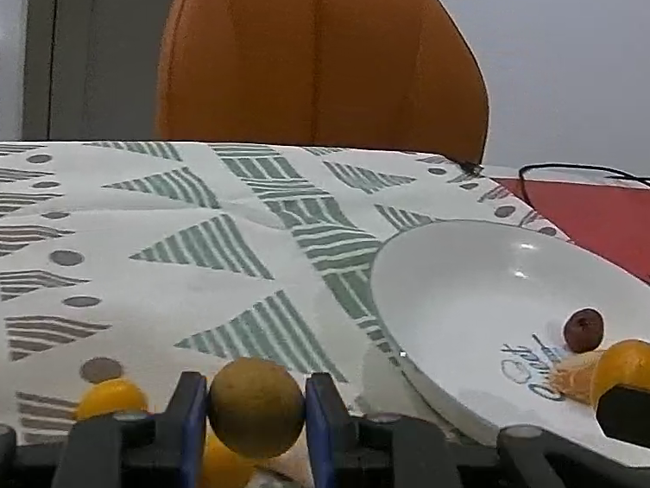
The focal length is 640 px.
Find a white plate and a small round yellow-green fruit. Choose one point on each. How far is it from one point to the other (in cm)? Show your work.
White plate: pixel (473, 300), depth ≈ 36.1 cm
Small round yellow-green fruit: pixel (253, 397), depth ≈ 13.3 cm
Gap across the image ≈ 12.6 cm
Depth gap = 36.1 - 13.3 = 22.8 cm
Total distance = √(gap across the image² + depth gap²) = √(12.6² + 22.8²) = 26.0 cm
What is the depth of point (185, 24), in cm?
67.1
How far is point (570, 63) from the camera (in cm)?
104.9
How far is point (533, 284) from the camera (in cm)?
37.4
